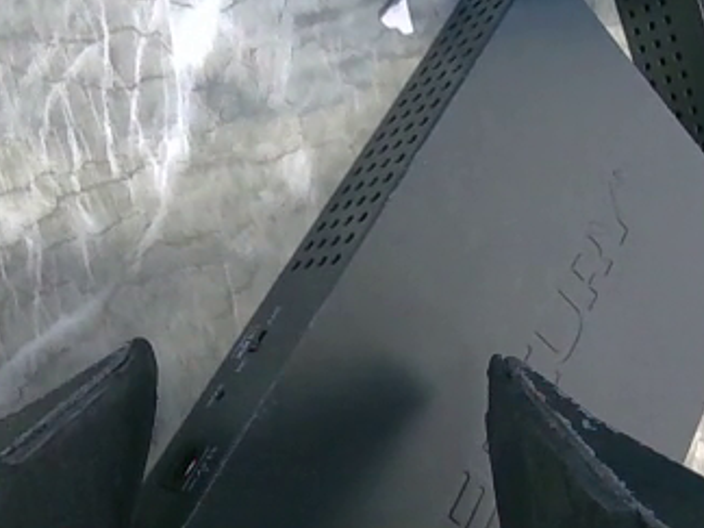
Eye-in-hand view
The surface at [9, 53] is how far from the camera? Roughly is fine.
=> 0.15 metres
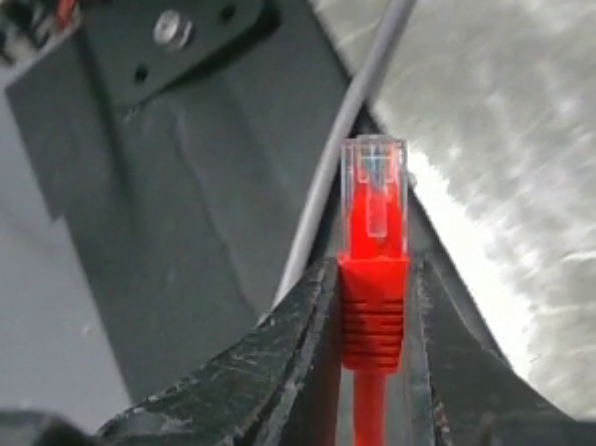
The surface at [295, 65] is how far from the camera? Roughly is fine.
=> 0.28 metres
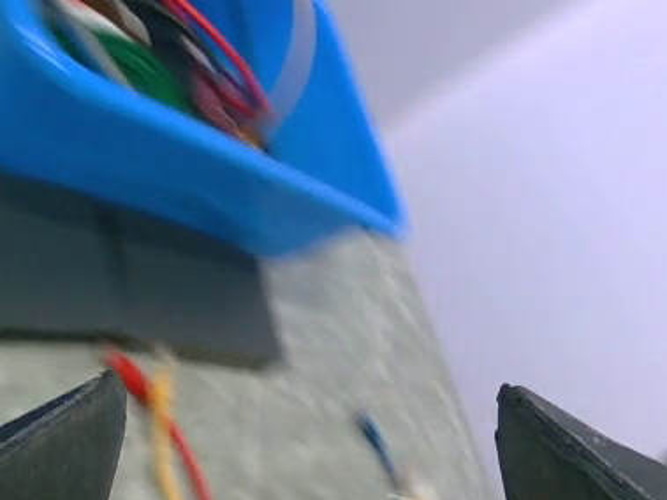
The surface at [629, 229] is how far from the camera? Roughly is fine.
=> 0.83 metres
